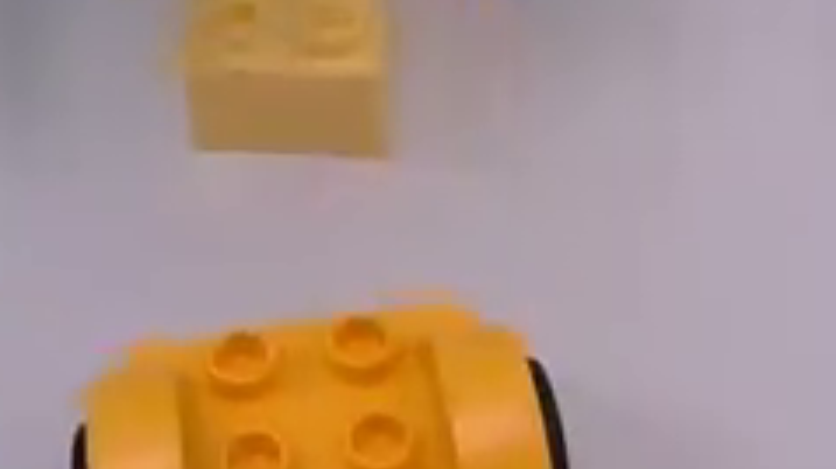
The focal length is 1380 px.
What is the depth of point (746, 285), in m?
0.22
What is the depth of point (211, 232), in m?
0.23
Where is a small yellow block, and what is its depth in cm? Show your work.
Location: (292, 8)
Edge pixels: (187, 45), (386, 45)
Apparent size = 386 − 187 = 199 px
True size ≈ 3.3 cm
Depth = focal length × true size ÷ apparent size = 1380 × 3.3 ÷ 199 = 22.9 cm
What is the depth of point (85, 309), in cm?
21.8
